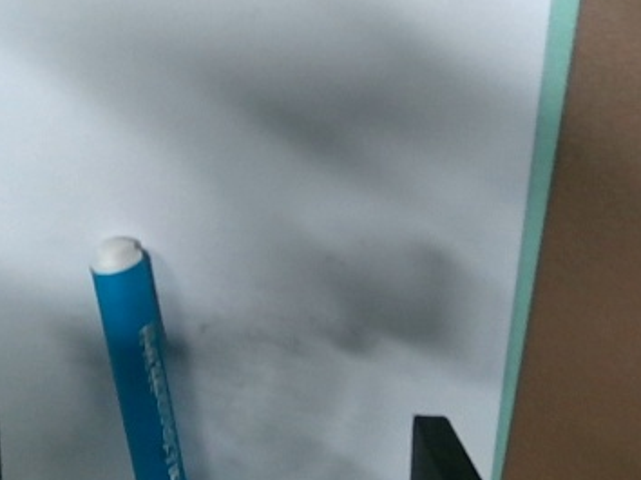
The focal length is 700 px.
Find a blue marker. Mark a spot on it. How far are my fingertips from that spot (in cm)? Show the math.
Where the fingertips would meet: pixel (211, 432), depth ≈ 16.4 cm
Blue marker: pixel (122, 272), depth ≈ 19.9 cm
Forward = object depth - fingertip depth = 19.9 - 16.4 = 3.5 cm
Right of the fingertips ≈ -2.8 cm
Down from the fingertips ≈ -3.3 cm
Distance = sqrt(forward^2 + right^2 + down^2) = sqrt(3.5^2 + (-2.8)^2 + (-3.3)^2) = 5.6 cm
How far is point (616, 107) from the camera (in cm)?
18.3
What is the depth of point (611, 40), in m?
0.179
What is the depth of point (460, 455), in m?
0.128
